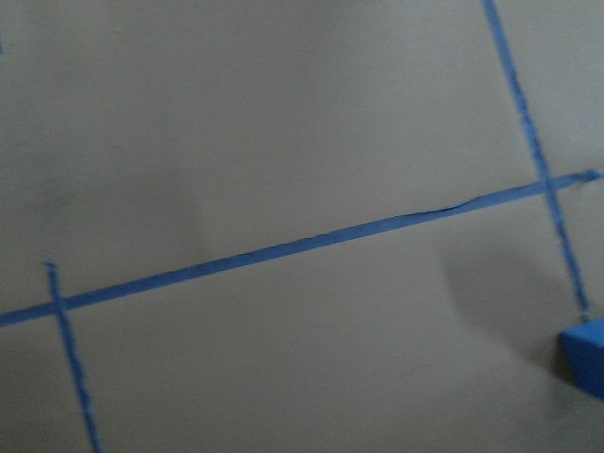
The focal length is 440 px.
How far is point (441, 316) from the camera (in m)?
0.342
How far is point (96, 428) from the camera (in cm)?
33.0
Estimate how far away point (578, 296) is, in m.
0.345
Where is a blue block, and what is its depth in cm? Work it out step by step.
Location: (581, 340)
Endpoints: (582, 325), (582, 388)
Size in pixels = 388 - 325 = 63 px
True size: about 5.0 cm
Distance from the camera = focal length * true size / size in pixels = 440 * 5.0 / 63 = 34.9 cm
